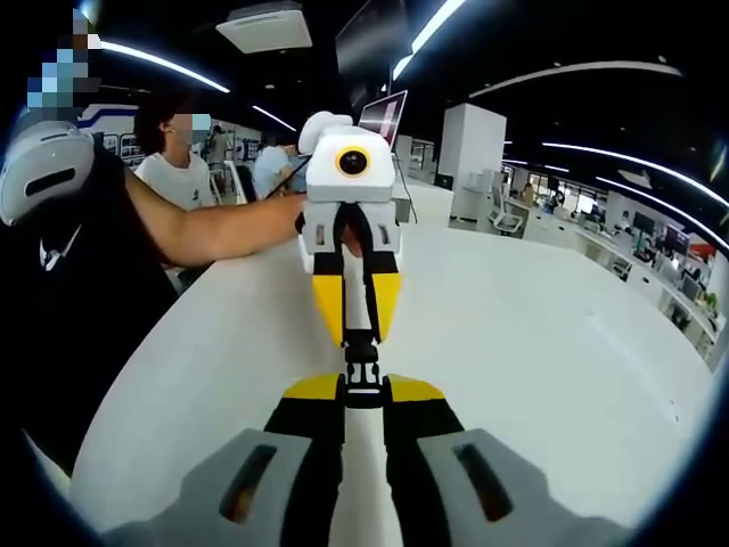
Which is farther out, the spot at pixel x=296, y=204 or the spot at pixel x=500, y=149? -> the spot at pixel x=500, y=149
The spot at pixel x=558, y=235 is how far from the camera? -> approximately 1.89 m
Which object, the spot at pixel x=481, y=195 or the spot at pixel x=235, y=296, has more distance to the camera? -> the spot at pixel x=481, y=195
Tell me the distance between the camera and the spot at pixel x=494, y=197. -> approximately 2.95 m
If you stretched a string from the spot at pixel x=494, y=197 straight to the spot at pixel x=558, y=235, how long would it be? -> approximately 1.27 m
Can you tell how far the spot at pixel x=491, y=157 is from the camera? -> approximately 3.87 m
